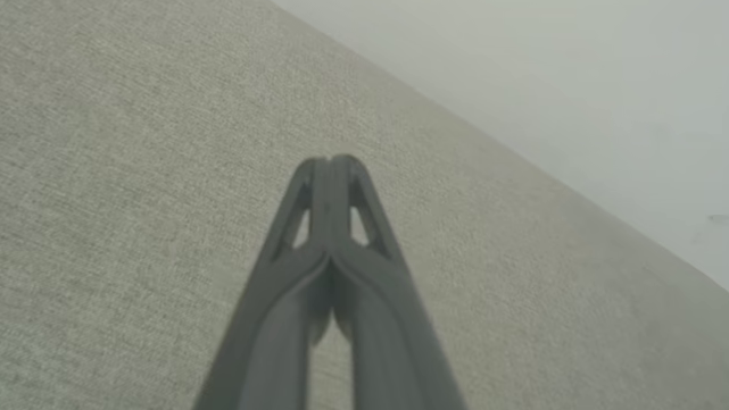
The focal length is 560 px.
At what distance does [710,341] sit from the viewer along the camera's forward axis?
47.3 centimetres

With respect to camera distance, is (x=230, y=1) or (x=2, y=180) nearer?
(x=2, y=180)

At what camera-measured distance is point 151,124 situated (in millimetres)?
252

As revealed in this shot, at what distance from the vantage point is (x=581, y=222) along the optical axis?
1.565 ft

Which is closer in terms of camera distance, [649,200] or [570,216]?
[570,216]

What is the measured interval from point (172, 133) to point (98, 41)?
0.07 m

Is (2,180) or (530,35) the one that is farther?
(530,35)

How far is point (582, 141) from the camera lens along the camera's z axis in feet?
2.46

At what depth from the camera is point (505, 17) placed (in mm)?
633

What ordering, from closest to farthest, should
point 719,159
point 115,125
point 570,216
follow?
point 115,125 < point 570,216 < point 719,159

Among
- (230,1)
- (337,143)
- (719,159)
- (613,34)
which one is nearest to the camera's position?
(337,143)

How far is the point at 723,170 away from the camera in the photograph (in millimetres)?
787

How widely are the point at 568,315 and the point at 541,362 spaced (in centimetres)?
6.0

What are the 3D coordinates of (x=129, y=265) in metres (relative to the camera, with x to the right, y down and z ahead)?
(-0.086, 0.021, 0.206)

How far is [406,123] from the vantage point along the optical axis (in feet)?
1.33

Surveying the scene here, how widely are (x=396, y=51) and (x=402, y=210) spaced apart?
0.39 metres

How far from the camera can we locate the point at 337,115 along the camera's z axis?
1.158ft

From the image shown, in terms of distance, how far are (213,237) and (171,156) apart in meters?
0.04

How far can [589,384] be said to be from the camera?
0.33 m

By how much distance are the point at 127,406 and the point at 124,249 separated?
0.06 metres

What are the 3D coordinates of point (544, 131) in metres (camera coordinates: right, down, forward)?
(0.240, -0.100, 0.739)

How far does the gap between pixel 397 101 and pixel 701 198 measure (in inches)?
24.38

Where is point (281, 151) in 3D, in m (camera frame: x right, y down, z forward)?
(-0.044, -0.029, 0.295)
